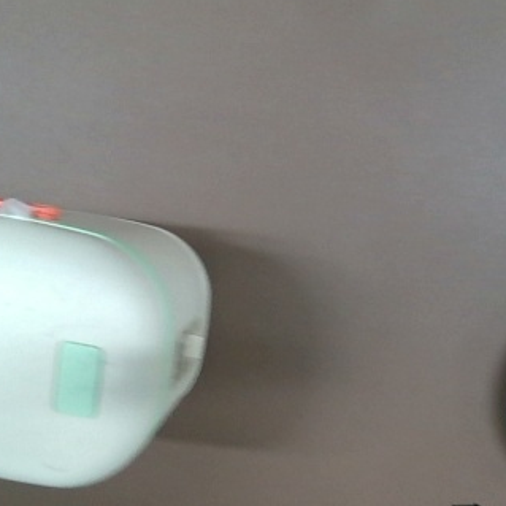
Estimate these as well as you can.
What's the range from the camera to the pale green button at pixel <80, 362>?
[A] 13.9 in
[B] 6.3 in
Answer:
A
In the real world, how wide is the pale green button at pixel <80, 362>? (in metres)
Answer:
0.027 m
